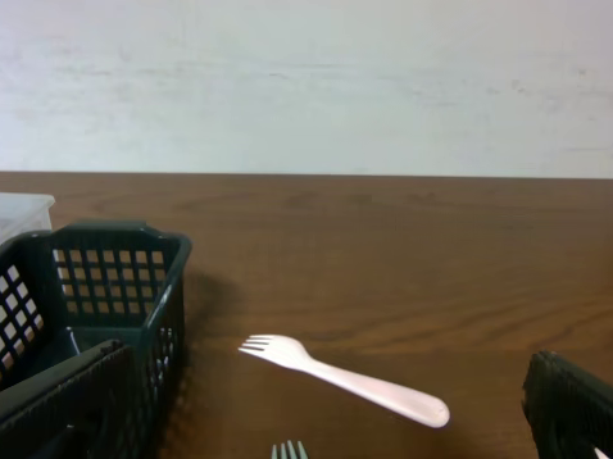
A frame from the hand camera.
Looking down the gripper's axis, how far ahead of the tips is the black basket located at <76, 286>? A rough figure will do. 19 centimetres
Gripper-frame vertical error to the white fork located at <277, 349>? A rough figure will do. Down by 15 centimetres
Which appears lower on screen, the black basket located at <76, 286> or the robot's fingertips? The robot's fingertips
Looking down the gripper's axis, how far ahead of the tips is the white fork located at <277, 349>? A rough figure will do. 18 centimetres
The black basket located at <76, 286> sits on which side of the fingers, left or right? Left
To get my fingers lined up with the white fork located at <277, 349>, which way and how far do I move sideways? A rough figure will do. Left by 4 centimetres
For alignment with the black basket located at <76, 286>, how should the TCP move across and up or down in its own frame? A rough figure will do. Left by 19 centimetres and down by 10 centimetres
